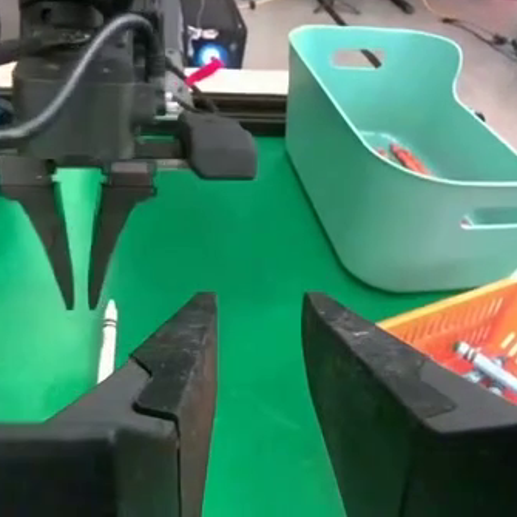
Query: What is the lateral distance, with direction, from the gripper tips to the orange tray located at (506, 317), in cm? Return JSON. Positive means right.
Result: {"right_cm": 18.3}
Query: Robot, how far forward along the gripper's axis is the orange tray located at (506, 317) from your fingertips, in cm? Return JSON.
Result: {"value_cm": 20.6}
